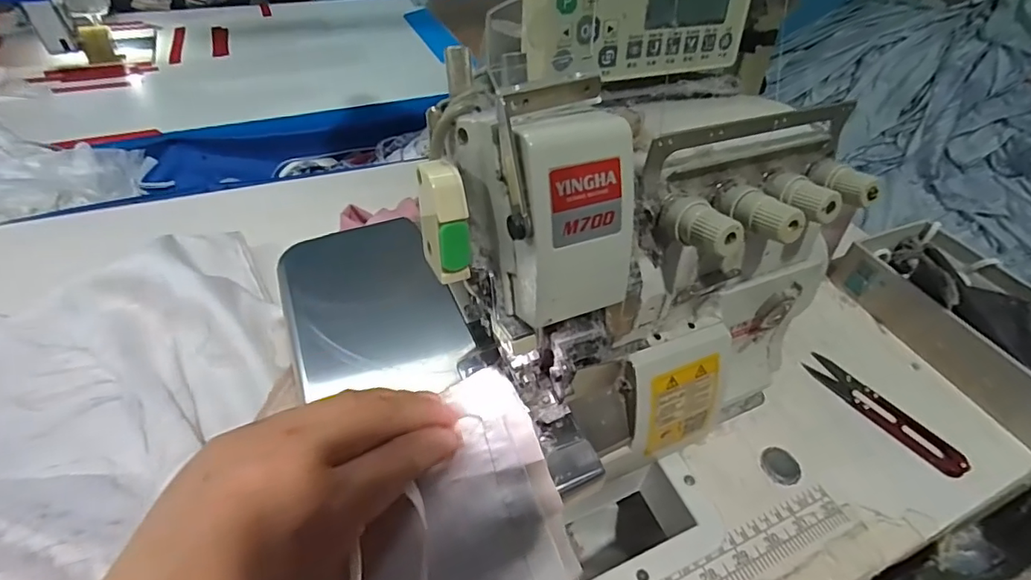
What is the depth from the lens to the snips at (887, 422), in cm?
40.4
